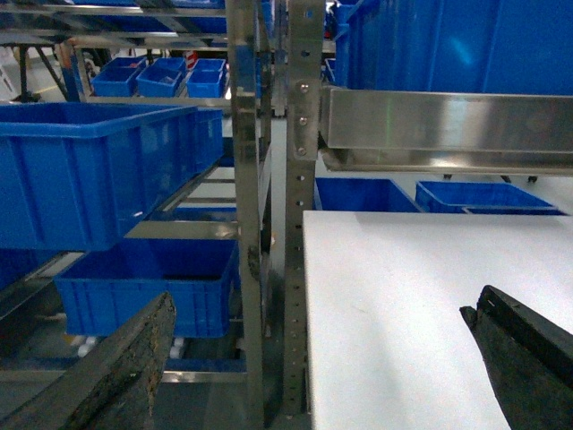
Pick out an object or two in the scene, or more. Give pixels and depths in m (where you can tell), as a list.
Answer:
- rack (246, 178): 0.612 m
- large smooth blue crate (85, 169): 0.459 m
- steel posts (303, 205)

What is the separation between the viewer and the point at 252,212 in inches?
25.35

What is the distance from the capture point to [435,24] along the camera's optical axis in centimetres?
41.3

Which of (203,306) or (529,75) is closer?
(529,75)

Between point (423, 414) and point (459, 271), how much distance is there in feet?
0.686

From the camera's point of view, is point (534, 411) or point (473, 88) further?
point (473, 88)

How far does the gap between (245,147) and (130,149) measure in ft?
0.572

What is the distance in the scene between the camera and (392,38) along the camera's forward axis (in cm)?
45.6

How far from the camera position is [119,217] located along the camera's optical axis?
522 mm

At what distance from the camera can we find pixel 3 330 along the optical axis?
931mm

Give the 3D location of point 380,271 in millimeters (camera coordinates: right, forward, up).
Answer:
(103, 438, -59)

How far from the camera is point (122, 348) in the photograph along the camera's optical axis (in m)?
0.075

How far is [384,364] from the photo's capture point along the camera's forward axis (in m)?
0.323

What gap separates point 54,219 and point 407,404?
1.568ft

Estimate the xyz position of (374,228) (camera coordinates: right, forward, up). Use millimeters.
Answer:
(114, 523, -8)

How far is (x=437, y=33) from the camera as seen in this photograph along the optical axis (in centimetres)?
41.4

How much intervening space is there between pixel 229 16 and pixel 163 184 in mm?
349

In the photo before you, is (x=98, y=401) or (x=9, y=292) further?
(x=9, y=292)
